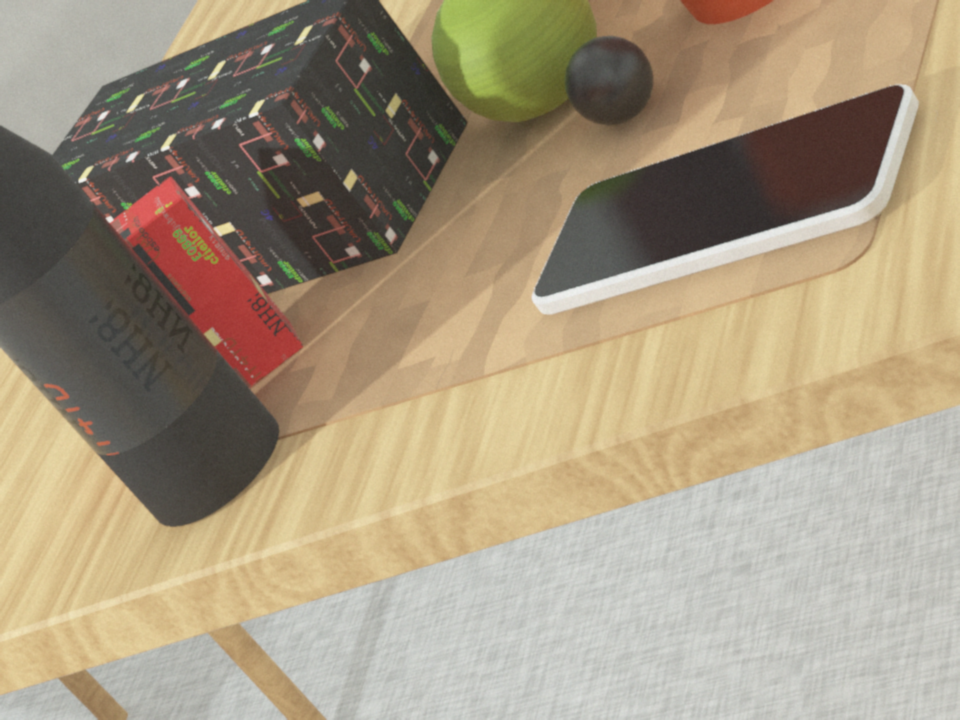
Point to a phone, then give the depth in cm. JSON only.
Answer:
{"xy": [730, 200], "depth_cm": 79.0}

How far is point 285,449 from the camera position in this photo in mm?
865

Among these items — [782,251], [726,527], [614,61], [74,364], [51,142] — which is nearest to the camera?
[782,251]

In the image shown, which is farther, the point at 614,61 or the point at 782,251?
the point at 614,61

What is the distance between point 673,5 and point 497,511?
284 millimetres

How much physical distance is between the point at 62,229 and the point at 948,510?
1293 mm

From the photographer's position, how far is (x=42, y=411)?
103.0cm

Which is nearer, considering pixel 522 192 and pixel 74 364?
pixel 74 364

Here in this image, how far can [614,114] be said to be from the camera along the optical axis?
88.7 cm

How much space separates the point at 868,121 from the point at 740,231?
5.8 centimetres

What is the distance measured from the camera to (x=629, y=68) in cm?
88.1

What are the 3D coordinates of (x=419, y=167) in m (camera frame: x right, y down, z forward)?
(-0.025, -0.081, 0.957)

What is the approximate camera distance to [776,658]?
1.948 meters

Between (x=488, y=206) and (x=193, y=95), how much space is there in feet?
0.466

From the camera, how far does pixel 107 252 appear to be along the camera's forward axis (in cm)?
82.1

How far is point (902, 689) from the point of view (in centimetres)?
183.1

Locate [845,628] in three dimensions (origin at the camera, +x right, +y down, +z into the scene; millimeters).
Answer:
(308, 227, 1926)

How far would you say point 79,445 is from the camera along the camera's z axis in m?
0.978
